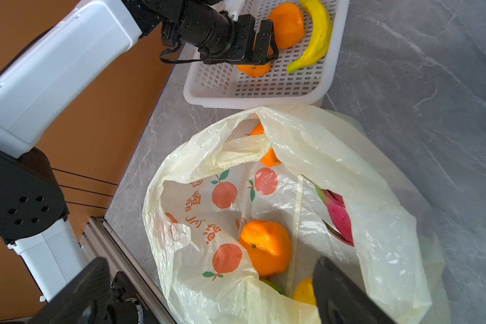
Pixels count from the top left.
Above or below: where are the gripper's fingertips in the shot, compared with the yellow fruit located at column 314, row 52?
below

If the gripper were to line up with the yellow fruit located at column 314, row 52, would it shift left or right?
right

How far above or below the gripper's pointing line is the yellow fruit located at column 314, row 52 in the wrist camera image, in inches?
up: 1.1

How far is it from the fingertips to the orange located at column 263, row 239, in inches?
10.1

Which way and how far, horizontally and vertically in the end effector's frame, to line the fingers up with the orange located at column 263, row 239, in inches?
right: 2.8 / down: 7.0

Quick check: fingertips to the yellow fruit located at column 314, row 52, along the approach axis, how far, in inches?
14.2

